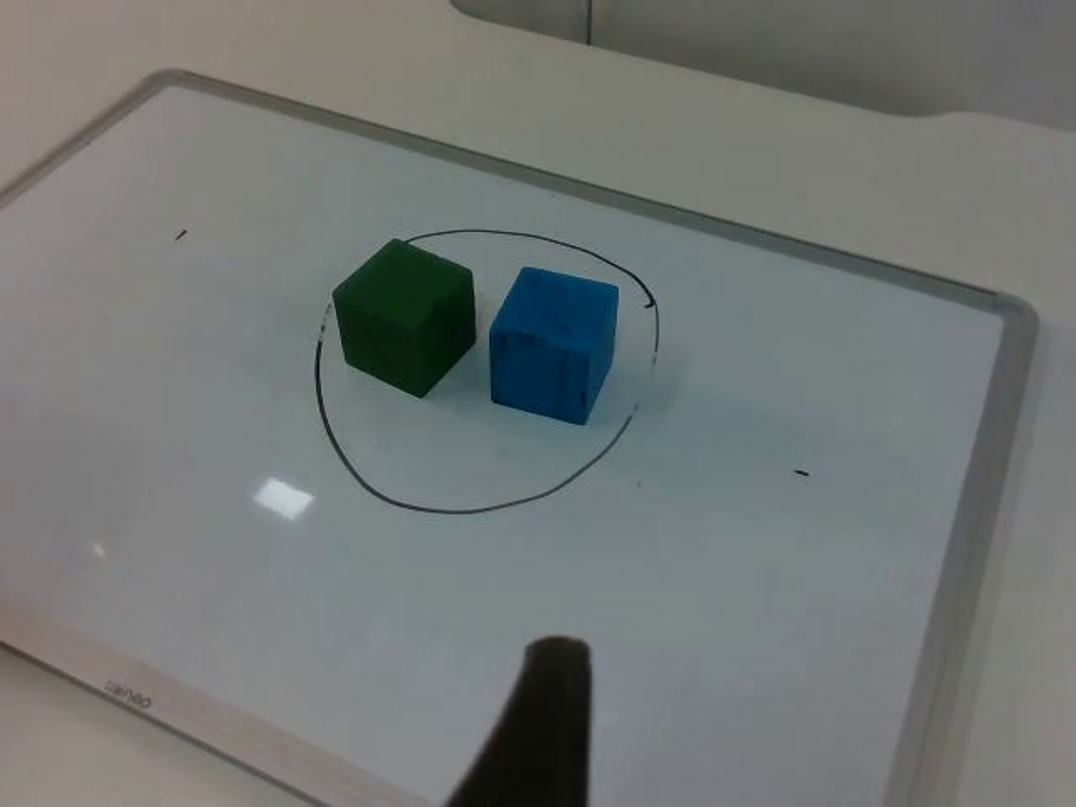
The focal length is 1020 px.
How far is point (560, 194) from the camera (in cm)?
63.1
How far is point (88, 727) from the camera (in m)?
0.40
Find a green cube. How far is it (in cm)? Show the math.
Position in the image: (406, 313)
Opposite edges: (342, 283), (470, 347)
Size in the image = √((470 − 342)² + (347 − 283)²) = 143 px
Physical size ≈ 7.3 cm
Depth = focal length × physical size / size in the image = 1020 × 7.3 / 143 = 52.1 cm
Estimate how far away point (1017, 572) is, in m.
0.45
